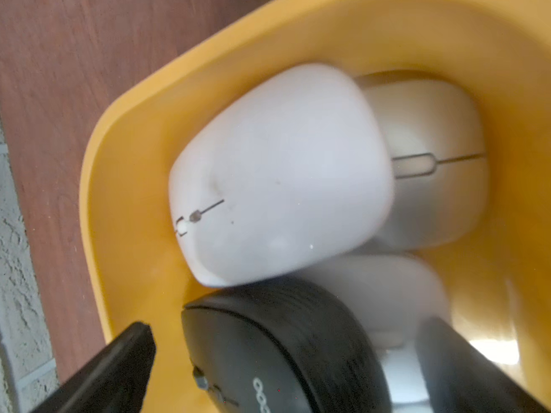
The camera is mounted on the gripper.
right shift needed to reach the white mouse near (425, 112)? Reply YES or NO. YES
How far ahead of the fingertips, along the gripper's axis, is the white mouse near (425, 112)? 31 mm
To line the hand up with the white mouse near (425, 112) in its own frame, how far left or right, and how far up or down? right by 46 mm, then up by 61 mm
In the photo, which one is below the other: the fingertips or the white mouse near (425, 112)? the fingertips
